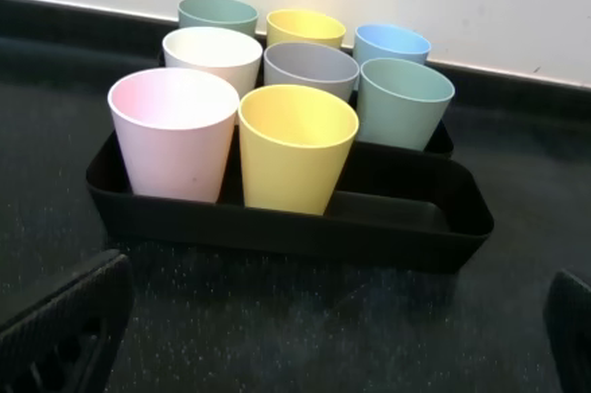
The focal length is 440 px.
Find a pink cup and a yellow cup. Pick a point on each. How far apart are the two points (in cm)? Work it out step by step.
Pink cup: at (174, 105), depth ≈ 29.3 cm
Yellow cup: at (296, 121), depth ≈ 30.4 cm
Gap across the image ≈ 8.2 cm
Depth gap = 30.4 - 29.3 = 1.1 cm
Total distance = sqrt(gap across the image^2 + depth gap^2) = sqrt(8.2^2 + 1.1^2) = 8.3 cm
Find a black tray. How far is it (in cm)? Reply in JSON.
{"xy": [426, 232], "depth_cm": 27.1}
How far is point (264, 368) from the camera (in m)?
0.225
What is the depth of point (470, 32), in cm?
48.7
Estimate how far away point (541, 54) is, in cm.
50.3
